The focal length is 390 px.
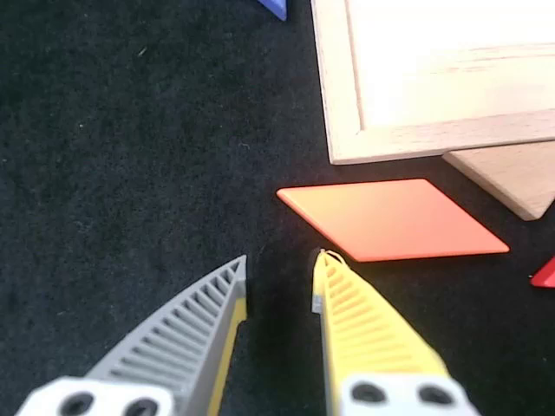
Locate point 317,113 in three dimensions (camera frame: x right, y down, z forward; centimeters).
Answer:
(1.7, -3.2, 13.8)

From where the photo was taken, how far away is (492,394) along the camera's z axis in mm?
128

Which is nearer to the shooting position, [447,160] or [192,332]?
[192,332]

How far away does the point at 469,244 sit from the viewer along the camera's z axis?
12.6 centimetres

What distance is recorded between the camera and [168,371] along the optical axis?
8.1cm

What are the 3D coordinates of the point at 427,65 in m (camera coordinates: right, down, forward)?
(0.056, -0.048, 0.138)

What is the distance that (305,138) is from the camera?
13.7cm

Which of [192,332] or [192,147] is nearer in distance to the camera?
[192,332]

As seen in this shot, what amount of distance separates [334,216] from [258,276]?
3.2 cm

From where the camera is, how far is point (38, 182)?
0.139 metres

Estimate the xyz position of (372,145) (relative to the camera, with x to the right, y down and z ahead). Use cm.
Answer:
(3.5, -2.0, 13.3)

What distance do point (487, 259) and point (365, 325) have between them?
0.064 metres

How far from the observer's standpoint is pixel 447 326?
0.130 m

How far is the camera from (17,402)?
0.132 m

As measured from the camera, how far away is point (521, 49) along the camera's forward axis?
13.7cm

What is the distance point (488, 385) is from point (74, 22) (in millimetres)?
190

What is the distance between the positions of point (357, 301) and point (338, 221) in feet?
0.106

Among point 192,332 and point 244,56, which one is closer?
point 192,332

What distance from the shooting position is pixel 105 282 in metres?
0.135

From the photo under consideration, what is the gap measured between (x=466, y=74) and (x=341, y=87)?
1.72 inches
